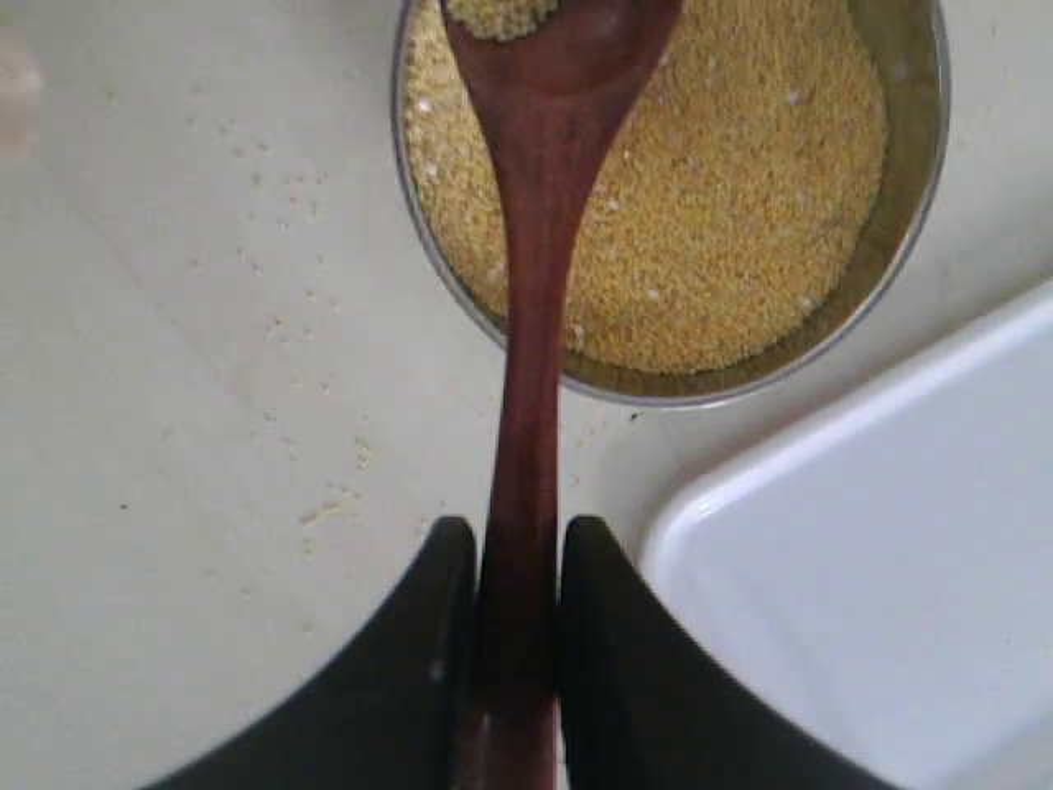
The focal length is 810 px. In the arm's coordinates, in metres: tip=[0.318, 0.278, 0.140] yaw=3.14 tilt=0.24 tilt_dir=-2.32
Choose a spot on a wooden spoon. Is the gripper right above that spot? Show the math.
Wooden spoon: pixel (553, 91)
Going straight down, the gripper lands at: (518, 575)
Offset right in the picture ≈ 0.005 m
Offset up in the picture ≈ 0.070 m
Picture right, in the arm's axes = (cos(yaw), sin(yaw)) = (cos(3.14), sin(3.14)) = (-1.000, 0.002)
Picture up, in the arm's axes = (-sin(yaw), cos(yaw)) = (-0.002, -1.000)
Move = offset right · picture right + offset up · picture up = 0.005 · (-1.000, 0.002) + 0.070 · (-0.002, -1.000) = (-0.005, -0.070) m
Goal = tip + move = (0.318, 0.278) + (-0.005, -0.070) = (0.313, 0.208) m
Distance to move = √((-0.005)² + (-0.070)²) = 0.070 m
Lined up (within 0.02 m)? 0.070 ≥ 0.02, so no
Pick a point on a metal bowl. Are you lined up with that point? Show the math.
Metal bowl: pixel (905, 33)
Going straight down, the gripper lands at: (518, 575)
Offset right in the picture ≈ 0.112 m
Offset up in the picture ≈ 0.099 m
Picture right, in the arm's axes = (cos(yaw), sin(yaw)) = (cos(3.14), sin(3.14)) = (-1.000, 0.002)
Picture up, in the arm's axes = (-sin(yaw), cos(yaw)) = (-0.002, -1.000)
Move = offset right · picture right + offset up · picture up = 0.112 · (-1.000, 0.002) + 0.099 · (-0.002, -1.000) = (-0.112, -0.099) m
Goal = tip + move = (0.318, 0.278) + (-0.112, -0.099) = (0.206, 0.179) m
Distance to move = √((-0.112)² + (-0.099)²) = 0.149 m
Lined up (within 0.02 m)? 0.149 ≥ 0.02, so no
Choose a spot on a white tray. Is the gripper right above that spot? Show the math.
White tray: pixel (861, 566)
Going straight down, the gripper lands at: (518, 575)
Offset right in the picture ≈ 0.157 m
Offset up in the picture ≈ -0.074 m
Picture right, in the arm's axes = (cos(yaw), sin(yaw)) = (cos(3.14), sin(3.14)) = (-1.000, 0.002)
Picture up, in the arm's axes = (-sin(yaw), cos(yaw)) = (-0.002, -1.000)
Move = offset right · picture right + offset up · picture up = 0.157 · (-1.000, 0.002) + (-0.074) · (-0.002, -1.000) = (-0.157, 0.074) m
Goal = tip + move = (0.318, 0.278) + (-0.157, 0.074) = (0.161, 0.352) m
Distance to move = √((-0.157)² + 0.074²) = 0.174 m
Lined up (within 0.02 m)? 0.174 ≥ 0.02, so no
